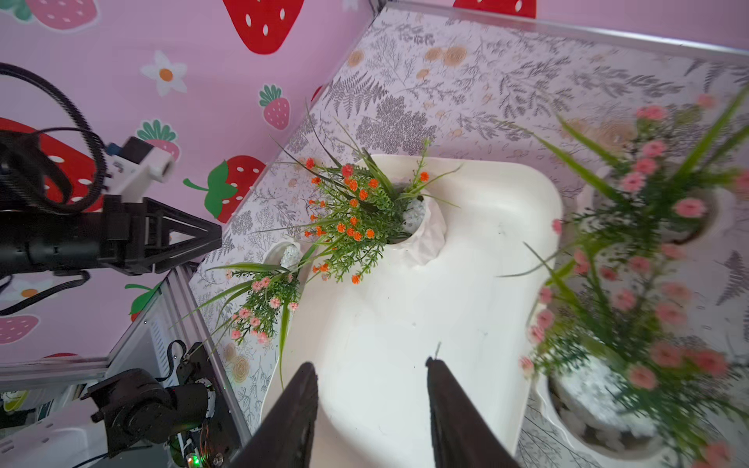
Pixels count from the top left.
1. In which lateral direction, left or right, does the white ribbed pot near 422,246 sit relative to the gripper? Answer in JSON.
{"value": "right"}
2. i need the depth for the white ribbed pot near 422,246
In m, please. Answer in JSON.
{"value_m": 0.305}
